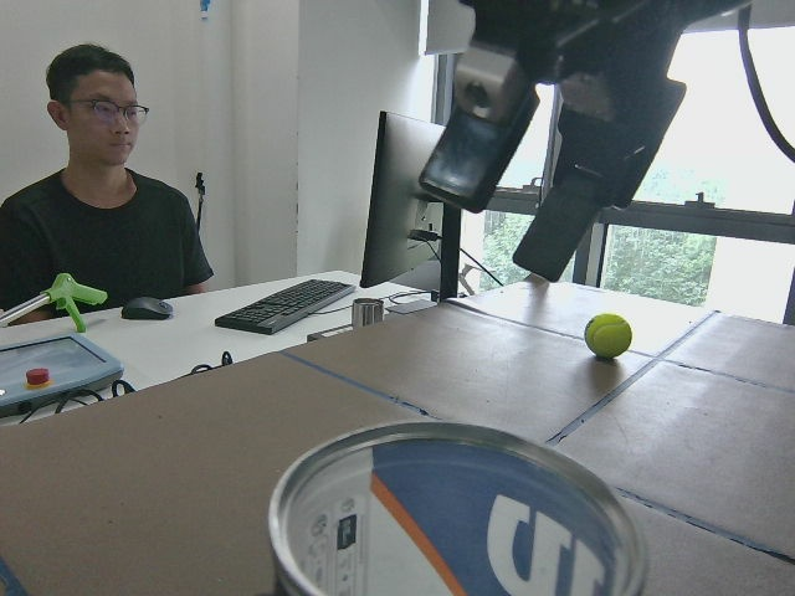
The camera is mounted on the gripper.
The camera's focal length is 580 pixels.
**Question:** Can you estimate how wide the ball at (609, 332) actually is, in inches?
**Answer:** 2.5 in

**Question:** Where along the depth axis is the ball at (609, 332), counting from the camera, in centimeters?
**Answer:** 83.3 cm

